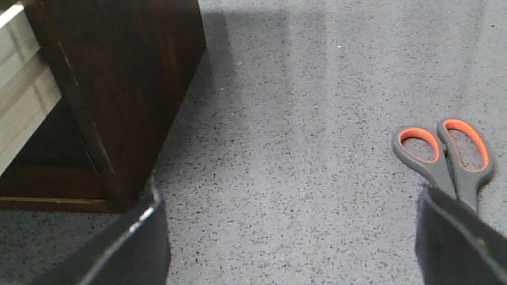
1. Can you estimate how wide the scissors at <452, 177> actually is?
7.8 centimetres.
